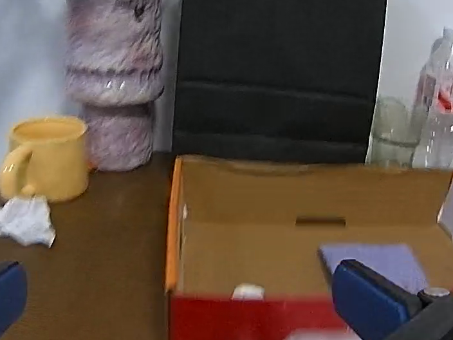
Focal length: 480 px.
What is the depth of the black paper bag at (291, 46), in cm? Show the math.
True span ≈ 25.4 cm
Edge pixels: (179, 36), (381, 54)
Apparent span = sqrt((381 - 179)^2 + (54 - 36)^2) = 203 px
Distance = focal length * true span / apparent span = 480 * 25.4 / 203 = 60.1 cm
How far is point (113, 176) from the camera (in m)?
0.639
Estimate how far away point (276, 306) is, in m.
0.291
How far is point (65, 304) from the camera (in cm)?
38.1
